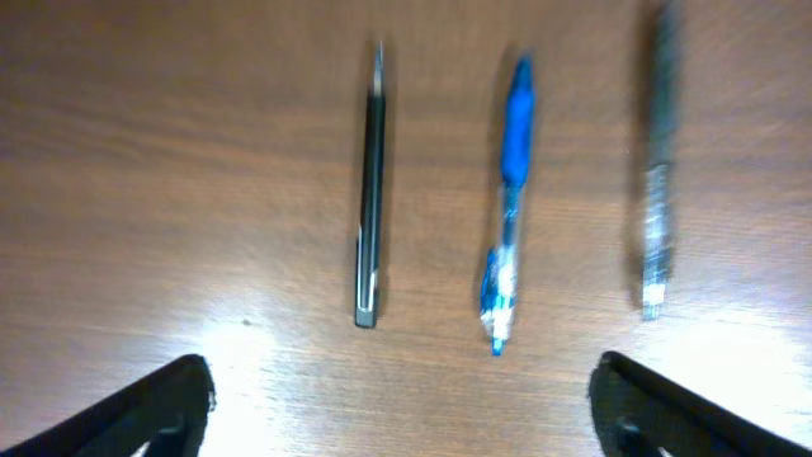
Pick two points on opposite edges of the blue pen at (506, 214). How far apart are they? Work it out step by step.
Physical size ≈ 14.3 cm
Endpoints: (493, 353), (521, 59)
Size in the image = √((521 - 493)² + (353 - 59)²) = 295 px
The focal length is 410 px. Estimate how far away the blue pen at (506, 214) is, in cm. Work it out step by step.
Depth = focal length · physical size / size in the image = 410 · 14.3 / 295 = 19.9 cm
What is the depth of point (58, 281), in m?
0.236
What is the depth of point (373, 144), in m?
0.195
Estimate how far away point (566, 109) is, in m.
0.188
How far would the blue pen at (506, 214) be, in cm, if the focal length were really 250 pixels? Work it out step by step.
Depth = focal length · physical size / size in the image = 250 · 14.3 / 295 = 12.1 cm
